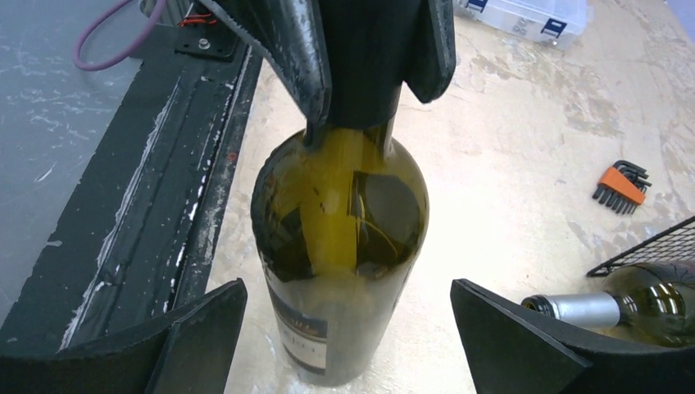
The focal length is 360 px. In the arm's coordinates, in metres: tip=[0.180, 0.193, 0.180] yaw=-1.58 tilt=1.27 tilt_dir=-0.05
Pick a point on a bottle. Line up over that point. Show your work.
Bottle: at (640, 309)
Where the gripper would land: (348, 289)
Gap right in the image ≈ 0.244 m
Gap up in the image ≈ 0.020 m, after correcting for the viewing angle (in raw pixels, the point is below the landing spot)
Image right, in the arm's axes = (cos(yaw), sin(yaw)) = (cos(-1.58), sin(-1.58)) = (-0.009, -1.000)
Image up, in the arm's axes = (-sin(yaw), cos(yaw)) = (1.000, -0.009)
Move = gap right × image right + gap up × image up = 0.244 × (-0.009, -1.000) + 0.020 × (1.000, -0.009) = (0.018, -0.244) m
New position = tip + move = (0.180, 0.193) + (0.018, -0.244) = (0.198, -0.051) m
Length of the move = √(0.018² + (-0.244)²) = 0.245 m
Lined up before moving (within 0.02 m)? 0.245 ≥ 0.02, so no
